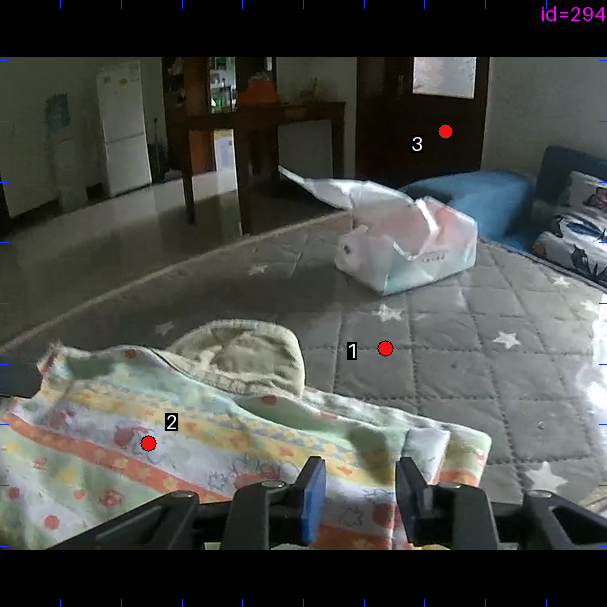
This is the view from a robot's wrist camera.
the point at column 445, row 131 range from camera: 207.0 cm
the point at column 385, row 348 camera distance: 29.8 cm
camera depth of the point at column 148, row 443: 19.3 cm
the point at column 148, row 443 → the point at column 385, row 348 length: 18.0 cm
